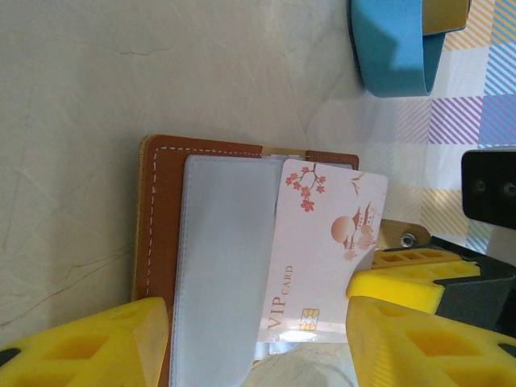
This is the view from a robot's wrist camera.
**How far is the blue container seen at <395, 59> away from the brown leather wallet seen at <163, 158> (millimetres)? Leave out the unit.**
180

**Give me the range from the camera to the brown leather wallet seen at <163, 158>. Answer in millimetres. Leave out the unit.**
86

